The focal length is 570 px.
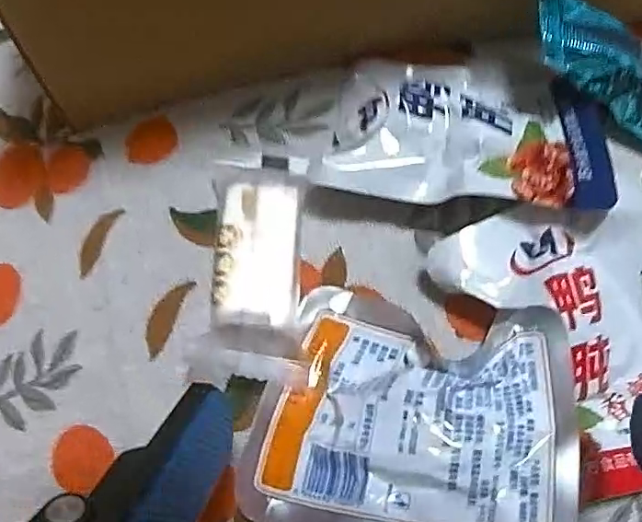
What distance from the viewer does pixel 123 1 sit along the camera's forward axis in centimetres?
14.0

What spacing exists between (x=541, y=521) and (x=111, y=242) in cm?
14.4

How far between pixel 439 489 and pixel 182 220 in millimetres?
108

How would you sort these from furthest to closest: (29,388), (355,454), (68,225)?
(68,225) > (29,388) > (355,454)

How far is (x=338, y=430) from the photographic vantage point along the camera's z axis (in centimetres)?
13.6

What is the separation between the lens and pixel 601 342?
0.451 ft

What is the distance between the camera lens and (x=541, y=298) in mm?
140

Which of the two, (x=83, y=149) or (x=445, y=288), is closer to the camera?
(x=445, y=288)

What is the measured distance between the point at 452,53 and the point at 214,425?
15.1cm

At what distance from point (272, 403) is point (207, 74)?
4.20 inches

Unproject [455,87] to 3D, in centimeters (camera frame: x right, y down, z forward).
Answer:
(4.2, -5.6, 17.2)

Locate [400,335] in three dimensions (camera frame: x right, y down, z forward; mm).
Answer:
(21, 20, 152)

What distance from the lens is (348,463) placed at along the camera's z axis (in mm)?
131

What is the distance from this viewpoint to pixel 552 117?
0.17 m

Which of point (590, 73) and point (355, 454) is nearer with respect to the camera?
point (355, 454)

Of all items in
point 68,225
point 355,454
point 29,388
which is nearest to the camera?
point 355,454

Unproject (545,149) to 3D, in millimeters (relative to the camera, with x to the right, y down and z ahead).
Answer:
(64, -32, 151)

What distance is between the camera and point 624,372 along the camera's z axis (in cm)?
14.0

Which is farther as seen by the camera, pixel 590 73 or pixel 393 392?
pixel 590 73

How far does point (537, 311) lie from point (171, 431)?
0.295ft

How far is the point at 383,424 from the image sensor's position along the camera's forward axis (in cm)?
13.0

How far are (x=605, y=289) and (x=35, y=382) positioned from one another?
169 mm

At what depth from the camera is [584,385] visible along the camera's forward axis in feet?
0.44
